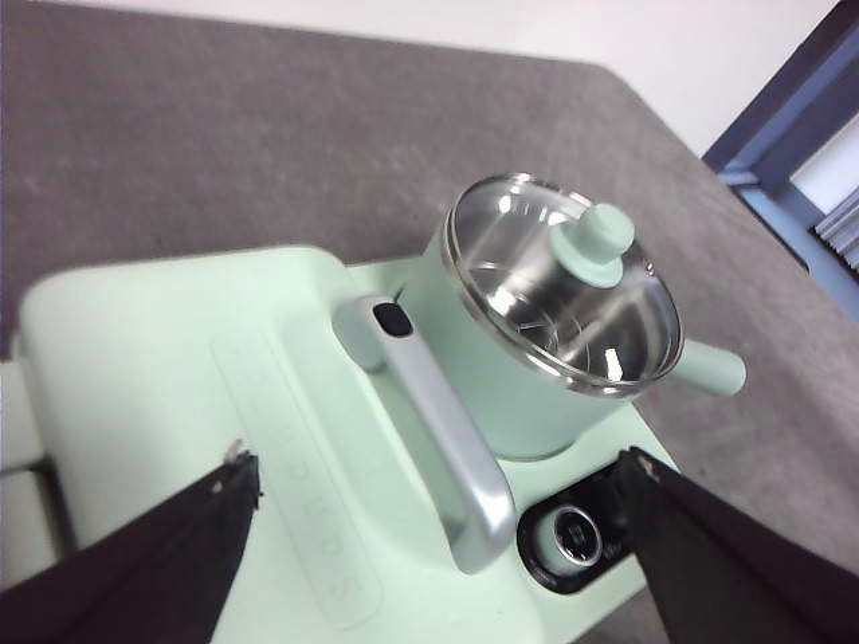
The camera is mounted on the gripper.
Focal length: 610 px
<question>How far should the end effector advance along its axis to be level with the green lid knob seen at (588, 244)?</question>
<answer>Approx. 215 mm</answer>
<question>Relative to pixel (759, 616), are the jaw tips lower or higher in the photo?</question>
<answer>Higher</answer>
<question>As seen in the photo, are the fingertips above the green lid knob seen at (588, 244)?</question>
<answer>No</answer>
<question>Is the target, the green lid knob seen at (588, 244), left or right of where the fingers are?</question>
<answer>Right</answer>
